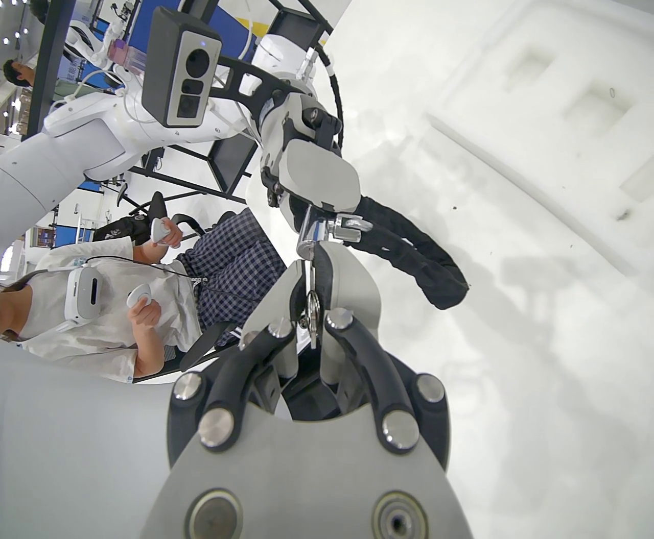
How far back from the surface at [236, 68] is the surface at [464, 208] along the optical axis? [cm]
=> The surface at [464, 208] is farther by 12.5 cm.
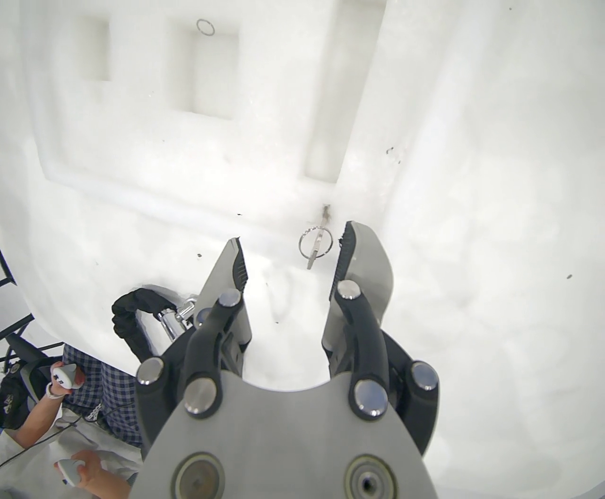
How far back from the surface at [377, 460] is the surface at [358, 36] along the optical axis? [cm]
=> The surface at [358, 36] is farther by 6.0 cm.
